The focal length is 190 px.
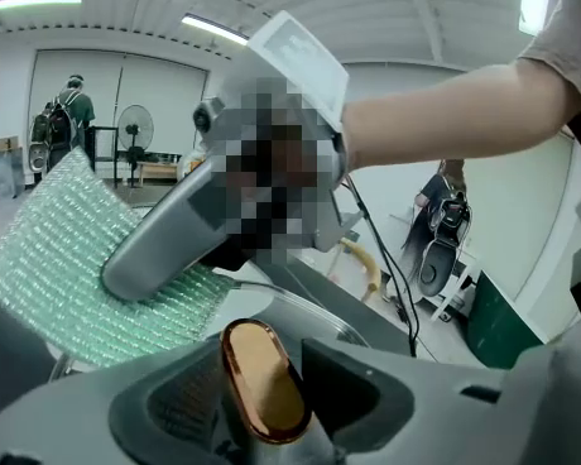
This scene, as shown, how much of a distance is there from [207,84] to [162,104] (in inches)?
44.23

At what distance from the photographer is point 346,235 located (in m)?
2.77

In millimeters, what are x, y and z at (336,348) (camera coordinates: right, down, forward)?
(18, 42, 62)

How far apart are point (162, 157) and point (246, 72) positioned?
15.158ft

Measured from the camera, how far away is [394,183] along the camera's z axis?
8.047 feet

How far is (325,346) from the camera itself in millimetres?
65

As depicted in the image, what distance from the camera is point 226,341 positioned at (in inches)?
2.82

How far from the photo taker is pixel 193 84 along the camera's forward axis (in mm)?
3306

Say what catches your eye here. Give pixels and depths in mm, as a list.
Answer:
- knob (264,377): 64 mm

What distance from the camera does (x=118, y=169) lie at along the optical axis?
2591mm

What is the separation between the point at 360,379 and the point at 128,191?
704 millimetres

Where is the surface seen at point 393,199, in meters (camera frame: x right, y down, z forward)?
(1.395, -0.463, 2.475)

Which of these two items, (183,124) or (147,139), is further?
(183,124)

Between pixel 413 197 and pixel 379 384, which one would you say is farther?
pixel 413 197

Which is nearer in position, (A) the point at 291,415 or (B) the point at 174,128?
(A) the point at 291,415

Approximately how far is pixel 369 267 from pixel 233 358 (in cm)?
74.4

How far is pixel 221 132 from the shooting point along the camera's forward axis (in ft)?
0.41

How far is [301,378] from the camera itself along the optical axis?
6.9 centimetres
